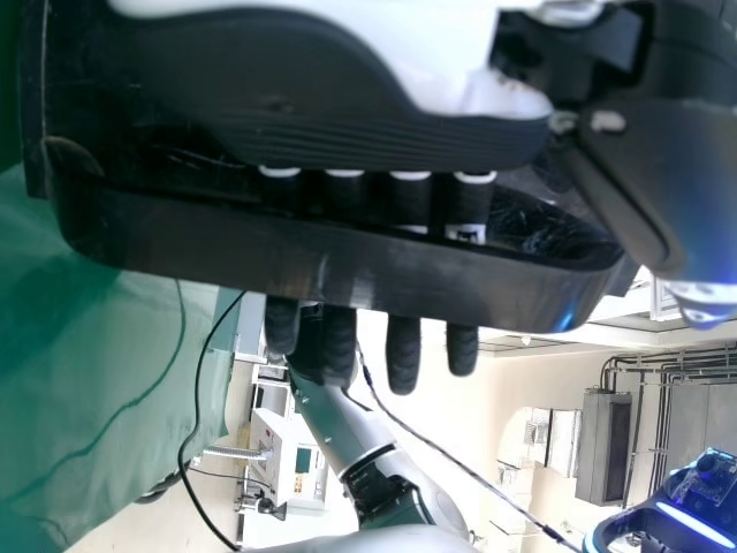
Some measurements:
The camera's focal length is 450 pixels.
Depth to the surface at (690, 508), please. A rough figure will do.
Around 20 cm

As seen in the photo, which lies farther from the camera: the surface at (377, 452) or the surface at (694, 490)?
The surface at (377, 452)

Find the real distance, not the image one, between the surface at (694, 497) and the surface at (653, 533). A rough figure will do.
Around 4 cm

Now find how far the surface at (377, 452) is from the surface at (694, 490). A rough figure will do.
Around 22 cm

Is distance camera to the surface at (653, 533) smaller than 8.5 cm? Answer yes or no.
No

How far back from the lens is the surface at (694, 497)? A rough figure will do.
Around 20 cm

